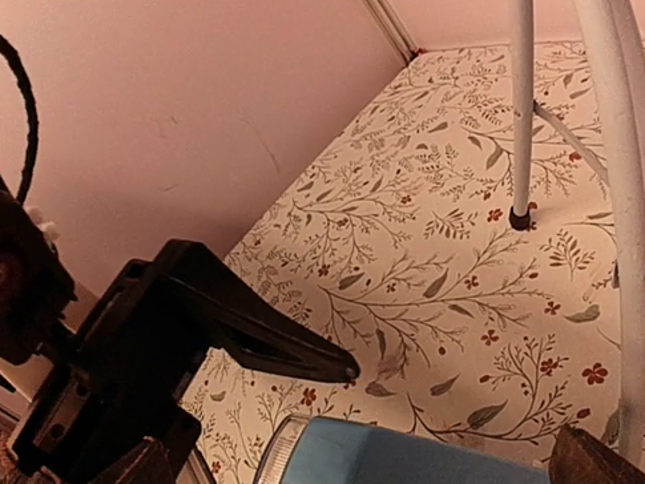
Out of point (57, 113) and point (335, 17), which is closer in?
point (57, 113)

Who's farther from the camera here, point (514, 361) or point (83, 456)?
point (514, 361)

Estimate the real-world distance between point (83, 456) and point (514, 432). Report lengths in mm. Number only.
261

